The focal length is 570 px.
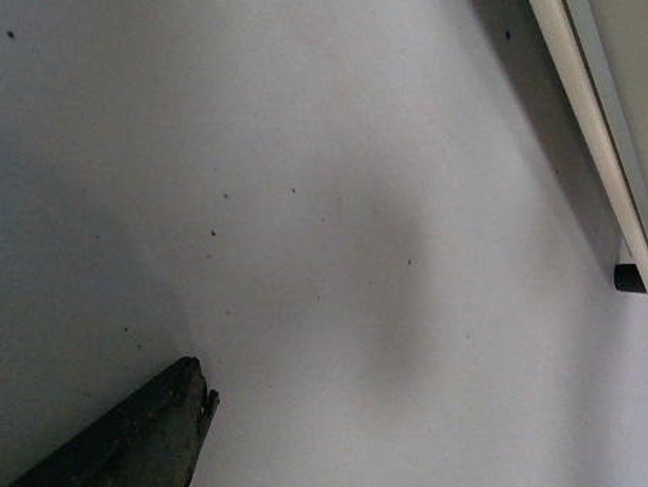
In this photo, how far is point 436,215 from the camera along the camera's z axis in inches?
6.86

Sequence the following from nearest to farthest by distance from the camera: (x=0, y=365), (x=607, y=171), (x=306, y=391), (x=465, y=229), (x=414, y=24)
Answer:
(x=0, y=365) < (x=306, y=391) < (x=414, y=24) < (x=465, y=229) < (x=607, y=171)

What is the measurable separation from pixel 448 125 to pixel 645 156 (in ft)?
0.288

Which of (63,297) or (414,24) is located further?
(414,24)

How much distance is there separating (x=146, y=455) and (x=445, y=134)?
13.6 centimetres

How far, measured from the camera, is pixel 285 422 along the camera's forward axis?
0.402 ft

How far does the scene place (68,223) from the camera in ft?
0.293

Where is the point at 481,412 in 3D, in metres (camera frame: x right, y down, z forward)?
(0.058, 0.062, 0.200)

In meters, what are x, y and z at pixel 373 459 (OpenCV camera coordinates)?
(0.013, 0.058, 0.148)

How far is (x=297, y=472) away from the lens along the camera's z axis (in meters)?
0.125

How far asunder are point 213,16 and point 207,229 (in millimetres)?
40

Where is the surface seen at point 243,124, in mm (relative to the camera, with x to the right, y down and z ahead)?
(-16, -23, 115)

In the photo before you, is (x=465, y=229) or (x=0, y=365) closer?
(x=0, y=365)

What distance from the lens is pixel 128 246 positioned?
0.317 feet

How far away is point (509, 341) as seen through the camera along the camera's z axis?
22.1 cm

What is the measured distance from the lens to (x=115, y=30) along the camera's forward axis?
0.312 ft

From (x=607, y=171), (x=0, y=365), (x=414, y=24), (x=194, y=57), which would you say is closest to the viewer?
(x=0, y=365)

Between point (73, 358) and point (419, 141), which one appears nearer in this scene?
point (73, 358)

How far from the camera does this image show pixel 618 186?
0.744 ft

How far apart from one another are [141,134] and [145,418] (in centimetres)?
4.7

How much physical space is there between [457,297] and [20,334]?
13.4cm

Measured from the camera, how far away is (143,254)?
0.099m

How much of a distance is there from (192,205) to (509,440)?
177 mm
